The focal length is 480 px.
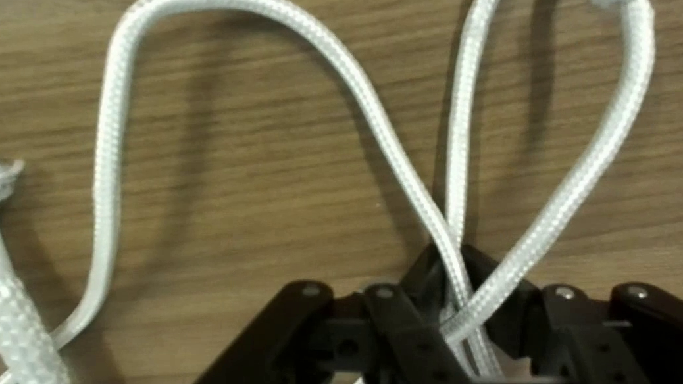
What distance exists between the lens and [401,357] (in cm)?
9.6

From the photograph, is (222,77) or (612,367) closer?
(612,367)

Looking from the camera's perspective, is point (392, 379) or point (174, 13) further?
point (174, 13)

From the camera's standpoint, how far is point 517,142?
156mm

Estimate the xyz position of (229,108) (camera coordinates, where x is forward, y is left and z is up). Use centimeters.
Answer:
(15.3, 3.5, 2.6)

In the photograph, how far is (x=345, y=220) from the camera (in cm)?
16.2

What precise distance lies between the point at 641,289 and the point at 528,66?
0.073 m

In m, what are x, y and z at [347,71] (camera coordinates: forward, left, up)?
(0.146, -0.002, 0.036)

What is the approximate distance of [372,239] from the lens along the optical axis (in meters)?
0.164

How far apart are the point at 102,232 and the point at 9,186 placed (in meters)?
0.030

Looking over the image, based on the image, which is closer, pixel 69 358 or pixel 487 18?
pixel 487 18

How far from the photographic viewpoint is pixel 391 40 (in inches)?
5.82

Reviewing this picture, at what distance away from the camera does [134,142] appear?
0.155 metres

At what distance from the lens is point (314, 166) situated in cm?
15.7

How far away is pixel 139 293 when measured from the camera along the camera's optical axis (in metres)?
0.168

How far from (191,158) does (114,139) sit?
0.023 metres

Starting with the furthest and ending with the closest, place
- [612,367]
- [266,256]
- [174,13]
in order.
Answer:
[266,256] → [174,13] → [612,367]

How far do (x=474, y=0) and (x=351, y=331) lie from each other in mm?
102

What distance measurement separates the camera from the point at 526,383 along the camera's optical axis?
0.307 ft

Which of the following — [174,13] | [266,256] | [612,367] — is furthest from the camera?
[266,256]

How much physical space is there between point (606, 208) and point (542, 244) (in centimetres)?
5.0

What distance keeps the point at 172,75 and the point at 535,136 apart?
11.6 cm

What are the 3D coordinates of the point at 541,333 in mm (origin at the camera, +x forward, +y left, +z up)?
(99, -42, -30)
